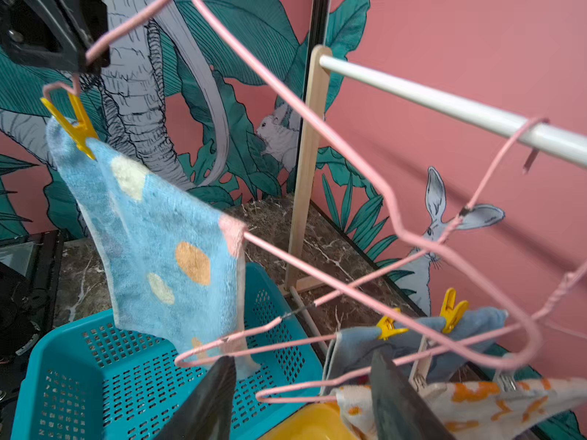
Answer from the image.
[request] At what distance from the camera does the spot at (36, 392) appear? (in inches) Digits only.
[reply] 12.3
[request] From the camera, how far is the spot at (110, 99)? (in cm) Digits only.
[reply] 57.3
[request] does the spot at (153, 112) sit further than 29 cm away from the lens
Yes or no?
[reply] yes
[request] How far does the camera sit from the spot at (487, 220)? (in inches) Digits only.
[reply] 17.7
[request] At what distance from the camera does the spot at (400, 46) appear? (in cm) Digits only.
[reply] 53.4
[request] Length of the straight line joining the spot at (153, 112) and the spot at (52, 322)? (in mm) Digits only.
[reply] 470
